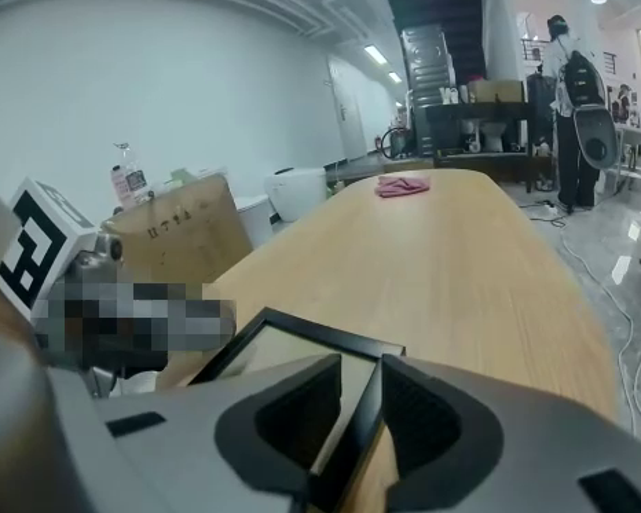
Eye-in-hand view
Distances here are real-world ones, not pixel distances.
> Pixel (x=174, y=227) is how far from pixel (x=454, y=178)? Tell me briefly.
103cm
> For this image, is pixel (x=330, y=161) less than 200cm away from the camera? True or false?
false
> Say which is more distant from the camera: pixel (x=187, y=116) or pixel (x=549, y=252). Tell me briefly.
Pixel (x=187, y=116) is farther.
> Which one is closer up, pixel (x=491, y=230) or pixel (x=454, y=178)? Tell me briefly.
Pixel (x=491, y=230) is nearer.
